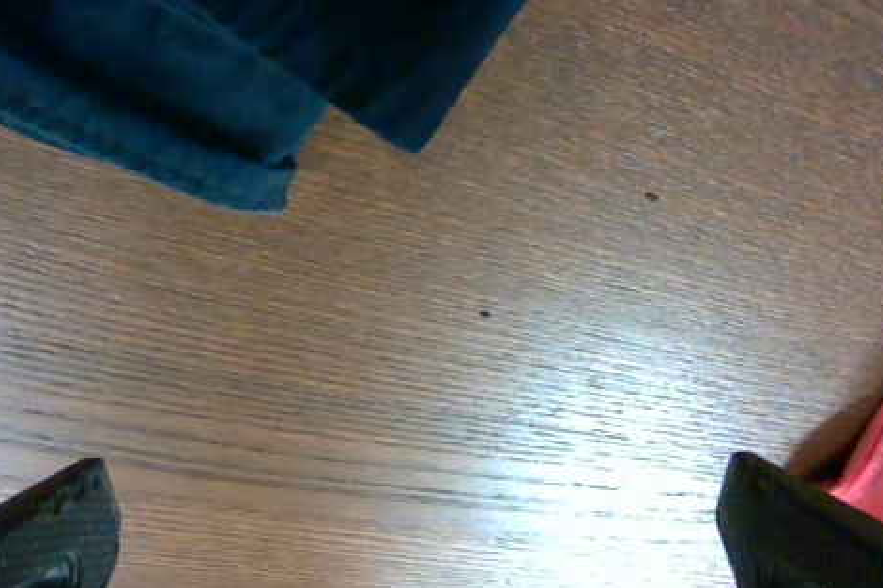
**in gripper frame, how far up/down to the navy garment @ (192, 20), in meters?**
up 0.065

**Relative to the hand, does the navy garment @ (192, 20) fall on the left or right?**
left

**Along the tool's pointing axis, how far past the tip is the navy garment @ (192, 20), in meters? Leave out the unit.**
0.034

